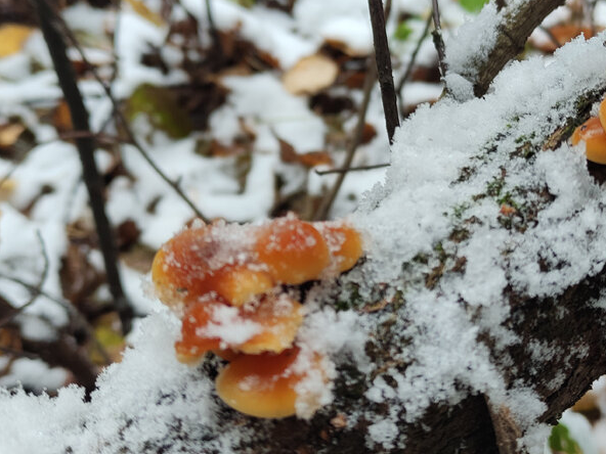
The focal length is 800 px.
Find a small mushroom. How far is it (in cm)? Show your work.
Pixel: (237, 327)
Edge pixels: (176, 341), (302, 317)
Span in pixels = √((302 - 176)² + (341 - 317)²) = 128 px
Real span ≈ 2.6 cm
Distance from the camera = focal length · real span / span in pixels = 800 · 2.6 / 128 = 16.2 cm
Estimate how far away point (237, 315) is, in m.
0.16
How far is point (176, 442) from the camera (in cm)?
16.7
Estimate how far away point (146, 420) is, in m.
0.17
